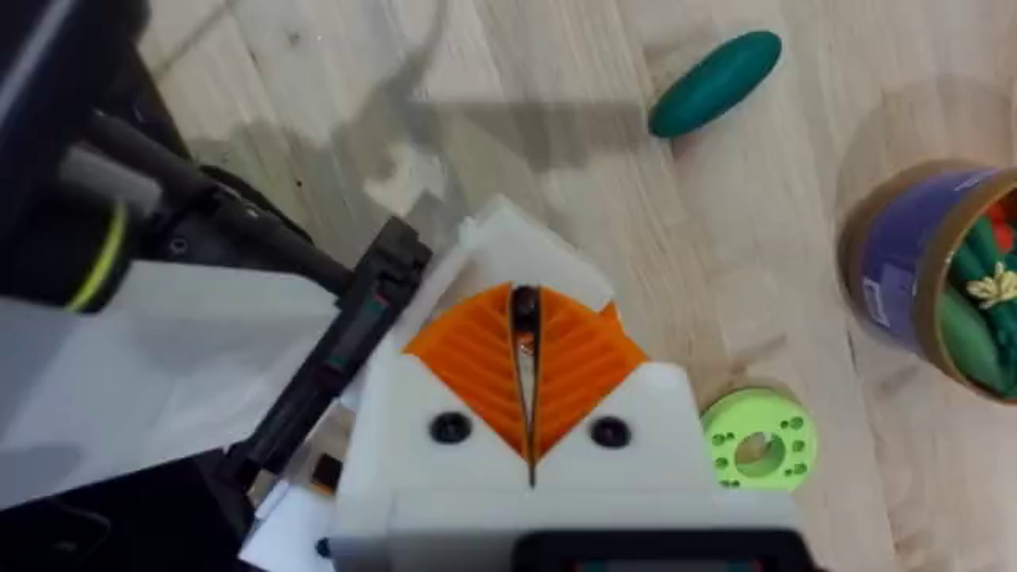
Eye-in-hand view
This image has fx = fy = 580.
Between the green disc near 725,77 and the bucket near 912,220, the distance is 14 cm.
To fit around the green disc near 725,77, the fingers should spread 3 cm.
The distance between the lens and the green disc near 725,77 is 34 cm.
